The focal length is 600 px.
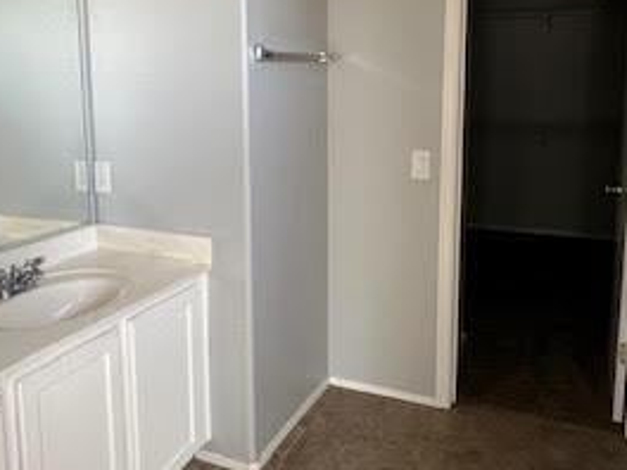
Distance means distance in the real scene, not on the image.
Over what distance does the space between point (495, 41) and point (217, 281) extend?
164 inches

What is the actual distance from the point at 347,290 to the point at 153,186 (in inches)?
44.5

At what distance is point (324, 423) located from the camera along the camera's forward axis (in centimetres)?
279

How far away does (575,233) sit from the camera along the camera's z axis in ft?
18.6

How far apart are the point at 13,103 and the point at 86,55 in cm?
34

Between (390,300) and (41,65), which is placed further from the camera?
(390,300)

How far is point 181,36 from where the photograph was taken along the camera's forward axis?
2080 mm

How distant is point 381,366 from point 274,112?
1401mm

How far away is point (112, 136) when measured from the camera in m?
2.31

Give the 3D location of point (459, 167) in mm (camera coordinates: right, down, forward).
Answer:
(630, -319, 2650)

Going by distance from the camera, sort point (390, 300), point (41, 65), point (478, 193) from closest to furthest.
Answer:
1. point (41, 65)
2. point (390, 300)
3. point (478, 193)

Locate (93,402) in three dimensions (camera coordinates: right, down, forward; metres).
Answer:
(-0.65, 0.47, 1.79)

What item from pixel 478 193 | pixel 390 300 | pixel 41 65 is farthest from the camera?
pixel 478 193

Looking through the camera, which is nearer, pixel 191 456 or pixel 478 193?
pixel 191 456

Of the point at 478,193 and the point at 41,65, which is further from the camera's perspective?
the point at 478,193

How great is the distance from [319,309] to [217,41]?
4.58 ft

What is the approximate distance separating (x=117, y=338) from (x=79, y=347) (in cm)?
17

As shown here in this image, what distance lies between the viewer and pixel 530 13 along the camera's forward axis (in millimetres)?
5180

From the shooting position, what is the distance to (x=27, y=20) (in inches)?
81.5

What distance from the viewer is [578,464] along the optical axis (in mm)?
2540

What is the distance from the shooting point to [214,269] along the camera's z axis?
2265mm

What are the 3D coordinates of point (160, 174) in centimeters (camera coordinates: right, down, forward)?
(-59, -25, 226)

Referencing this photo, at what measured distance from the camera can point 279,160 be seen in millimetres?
2335
